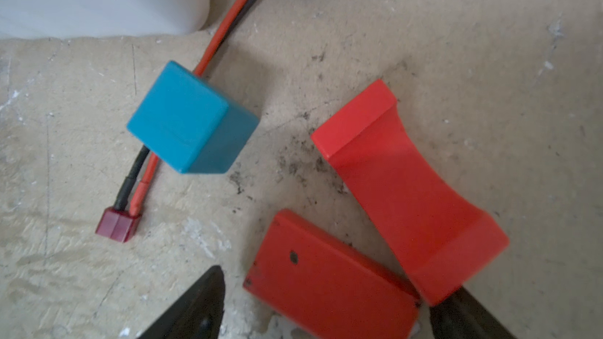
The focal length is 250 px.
Input: Viewing this photo the right way up, on which side of the red block at [325, 286] does the blue cube at [196, 128] appear: left or right?
Output: left
Input: If the blue cube at [196, 128] slid steadily leftward across the picture while the red block at [325, 286] stayed put, would their side-to-side gap shrink at first?
Output: no
